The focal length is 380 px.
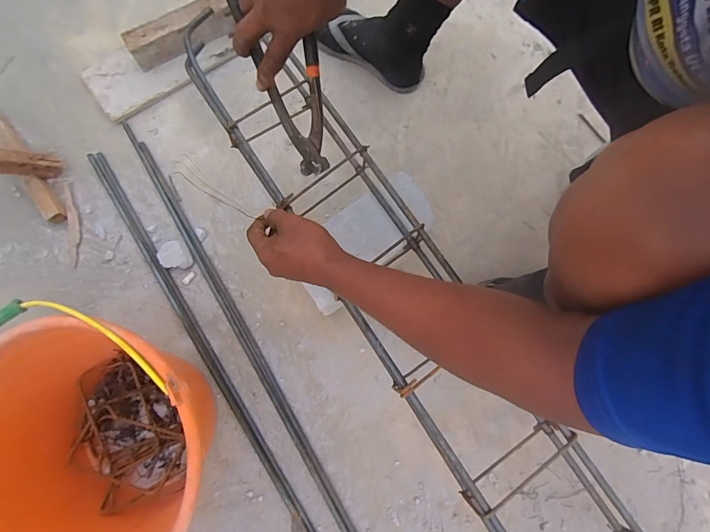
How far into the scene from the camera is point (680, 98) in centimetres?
28.7

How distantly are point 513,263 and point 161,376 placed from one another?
602 mm

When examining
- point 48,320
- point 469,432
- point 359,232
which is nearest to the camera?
point 48,320

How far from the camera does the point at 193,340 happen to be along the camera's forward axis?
0.650 m

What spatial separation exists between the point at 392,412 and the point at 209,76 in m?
0.738

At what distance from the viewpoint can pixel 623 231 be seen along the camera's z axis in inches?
8.02

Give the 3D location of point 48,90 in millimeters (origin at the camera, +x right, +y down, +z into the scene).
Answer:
(-610, -349, 748)

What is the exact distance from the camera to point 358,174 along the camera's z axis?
0.571 meters

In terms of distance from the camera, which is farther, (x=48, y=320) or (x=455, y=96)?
(x=455, y=96)

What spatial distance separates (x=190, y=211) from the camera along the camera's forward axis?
0.701 meters

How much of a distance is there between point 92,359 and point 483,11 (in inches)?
39.80

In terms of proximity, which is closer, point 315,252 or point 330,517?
point 315,252

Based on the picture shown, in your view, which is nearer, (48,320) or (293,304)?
(48,320)

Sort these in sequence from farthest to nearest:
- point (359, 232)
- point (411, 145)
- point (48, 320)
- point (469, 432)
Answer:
point (411, 145)
point (469, 432)
point (359, 232)
point (48, 320)

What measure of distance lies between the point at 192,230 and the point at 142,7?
1.708 ft

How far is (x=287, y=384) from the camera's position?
0.647 m

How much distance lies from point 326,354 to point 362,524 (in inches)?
10.77

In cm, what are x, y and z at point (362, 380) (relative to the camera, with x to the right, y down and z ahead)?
(1.3, 20.0, 65.5)

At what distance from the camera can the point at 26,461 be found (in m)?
0.494

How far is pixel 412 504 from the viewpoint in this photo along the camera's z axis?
24.18 inches

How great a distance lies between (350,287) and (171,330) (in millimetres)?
446

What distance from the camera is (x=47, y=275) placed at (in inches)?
26.56

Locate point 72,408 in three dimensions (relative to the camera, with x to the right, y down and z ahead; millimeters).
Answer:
(-432, 218, 574)
